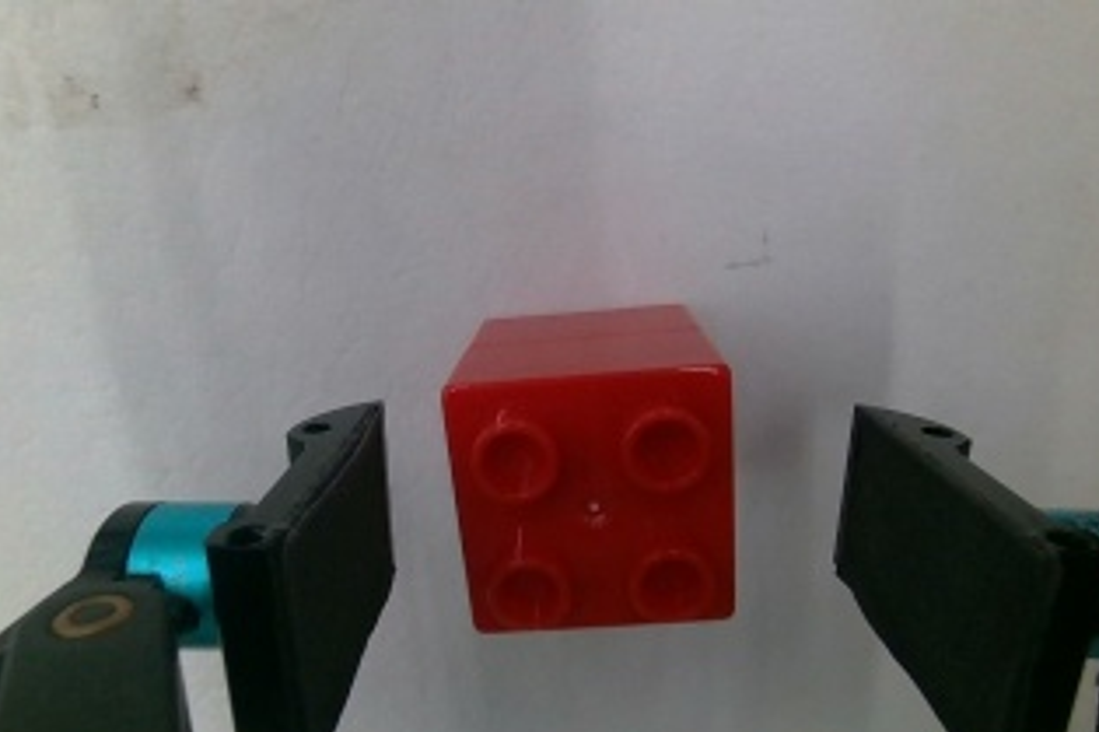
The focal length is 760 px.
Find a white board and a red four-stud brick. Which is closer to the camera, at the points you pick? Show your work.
White board: at (155, 229), depth ≈ 12.0 cm
Red four-stud brick: at (596, 474), depth ≈ 8.3 cm
Comparison: 8.3 < 12.0
Closer: red four-stud brick
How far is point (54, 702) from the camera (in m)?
0.06
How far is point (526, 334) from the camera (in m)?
0.11
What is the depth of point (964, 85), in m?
0.11
